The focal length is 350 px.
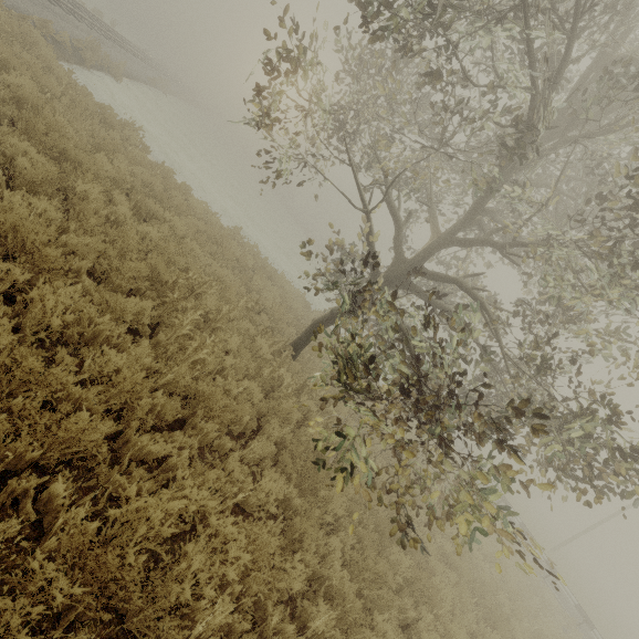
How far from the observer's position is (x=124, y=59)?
71.7 feet

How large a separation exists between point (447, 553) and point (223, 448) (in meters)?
7.35

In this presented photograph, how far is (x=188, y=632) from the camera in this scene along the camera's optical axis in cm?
287

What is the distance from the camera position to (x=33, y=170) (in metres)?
5.56

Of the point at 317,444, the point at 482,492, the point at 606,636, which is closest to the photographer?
the point at 482,492

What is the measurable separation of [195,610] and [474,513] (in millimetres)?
3239

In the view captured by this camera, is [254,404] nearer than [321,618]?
No

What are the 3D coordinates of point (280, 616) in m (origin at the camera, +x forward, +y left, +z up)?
(3.95, 0.44, -3.28)

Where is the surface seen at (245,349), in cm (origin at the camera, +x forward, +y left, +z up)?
(743, 156, -63)

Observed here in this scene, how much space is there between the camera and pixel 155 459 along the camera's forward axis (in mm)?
4342

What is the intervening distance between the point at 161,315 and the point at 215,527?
3751 mm

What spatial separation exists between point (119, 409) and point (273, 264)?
15592mm

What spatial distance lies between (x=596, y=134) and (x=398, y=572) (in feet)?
32.0

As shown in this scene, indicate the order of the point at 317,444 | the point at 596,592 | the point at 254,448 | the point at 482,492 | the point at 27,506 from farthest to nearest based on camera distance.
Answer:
1. the point at 596,592
2. the point at 254,448
3. the point at 317,444
4. the point at 482,492
5. the point at 27,506

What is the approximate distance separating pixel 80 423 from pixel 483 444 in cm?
416

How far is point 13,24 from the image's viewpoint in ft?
28.8

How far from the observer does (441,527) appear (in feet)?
16.6

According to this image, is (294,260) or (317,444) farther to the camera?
(294,260)

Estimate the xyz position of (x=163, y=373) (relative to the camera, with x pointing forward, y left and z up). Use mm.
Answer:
(5147, 2304, -780)

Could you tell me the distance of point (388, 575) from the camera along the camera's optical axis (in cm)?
610

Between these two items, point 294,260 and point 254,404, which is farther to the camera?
point 294,260

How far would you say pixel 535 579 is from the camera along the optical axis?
51.6 ft

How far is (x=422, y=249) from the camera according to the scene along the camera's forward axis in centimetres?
892
